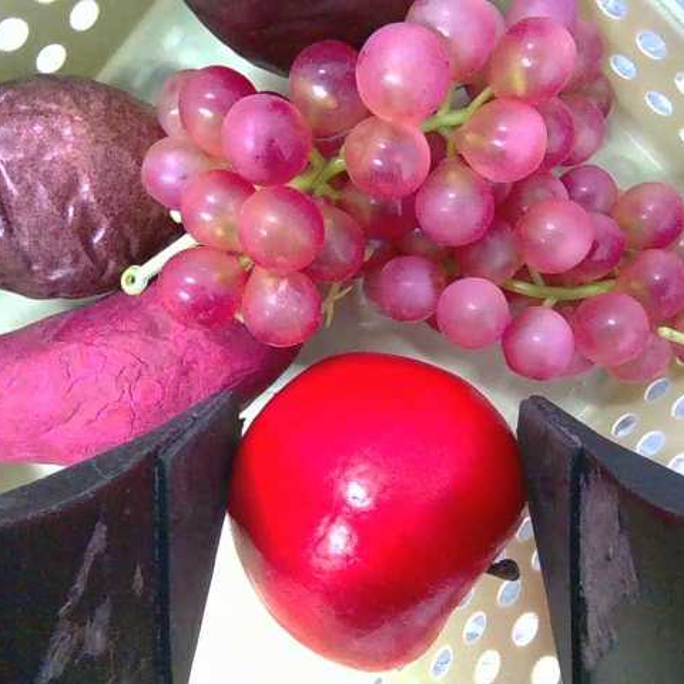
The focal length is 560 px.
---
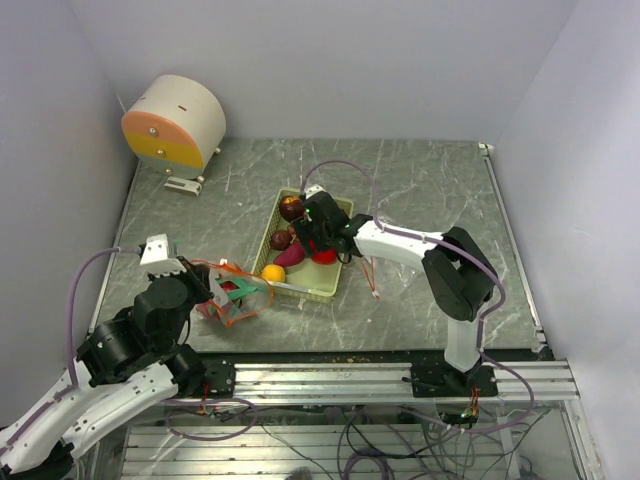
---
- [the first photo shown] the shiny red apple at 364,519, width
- ~58 mm
